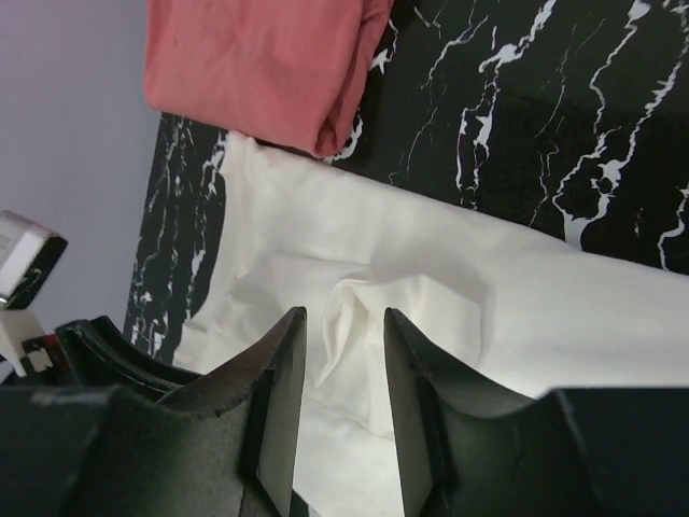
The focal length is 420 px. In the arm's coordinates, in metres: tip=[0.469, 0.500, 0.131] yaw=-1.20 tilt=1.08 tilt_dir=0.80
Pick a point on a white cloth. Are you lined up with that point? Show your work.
White cloth: pixel (544, 315)
Going straight down, the gripper lands at: (461, 306)
Error right in the image ≈ 0.041 m
Error up in the image ≈ -0.004 m
Image right, in the arm's axes = (cos(yaw), sin(yaw)) = (cos(-1.20), sin(-1.20)) = (0.362, -0.932)
Image up, in the arm's axes = (-sin(yaw), cos(yaw)) = (0.932, 0.362)
Move = error right × image right + error up × image up = 0.041 × (0.362, -0.932) + (-0.004) × (0.932, 0.362) = (0.011, -0.040) m
New position = tip + move = (0.469, 0.500) + (0.011, -0.040) = (0.480, 0.460) m
Distance to move = √(0.011² + (-0.040)²) = 0.041 m
Lined up (within 0.02 m)? 0.041 ≥ 0.02, so no
